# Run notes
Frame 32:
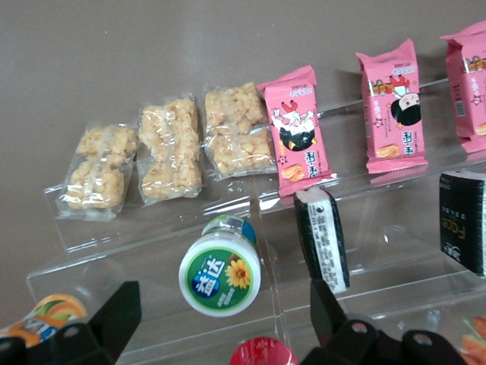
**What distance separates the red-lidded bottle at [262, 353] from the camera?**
0.204 meters.

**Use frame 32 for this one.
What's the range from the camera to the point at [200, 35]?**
0.342 meters.

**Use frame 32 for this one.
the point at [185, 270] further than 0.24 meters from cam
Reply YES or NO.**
NO.

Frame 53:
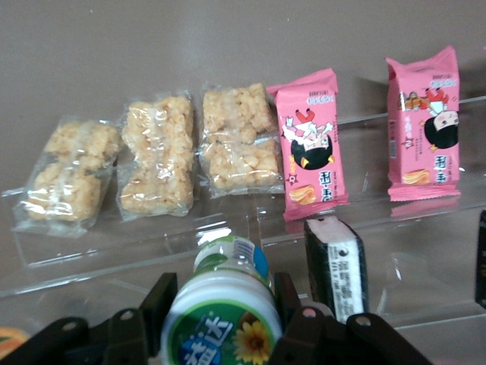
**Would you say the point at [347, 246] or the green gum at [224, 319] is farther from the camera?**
The point at [347, 246].

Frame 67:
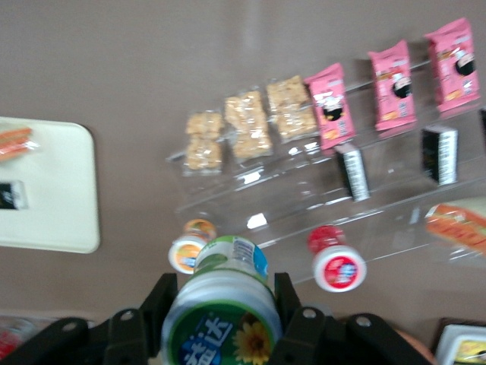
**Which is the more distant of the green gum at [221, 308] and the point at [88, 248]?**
The point at [88, 248].

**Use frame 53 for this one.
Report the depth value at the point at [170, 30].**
0.294 meters.

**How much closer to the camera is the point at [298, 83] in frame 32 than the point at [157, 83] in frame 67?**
0.237 meters.

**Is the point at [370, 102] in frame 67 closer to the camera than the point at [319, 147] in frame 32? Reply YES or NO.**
NO.

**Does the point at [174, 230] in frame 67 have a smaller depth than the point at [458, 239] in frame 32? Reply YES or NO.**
NO.

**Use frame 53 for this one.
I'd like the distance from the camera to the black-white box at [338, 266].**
0.167 meters.

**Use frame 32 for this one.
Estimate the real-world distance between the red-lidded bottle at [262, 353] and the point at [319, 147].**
0.185 meters.

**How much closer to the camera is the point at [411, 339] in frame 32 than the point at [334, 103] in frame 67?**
0.362 meters.

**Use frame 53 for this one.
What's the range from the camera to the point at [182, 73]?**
0.297 meters.

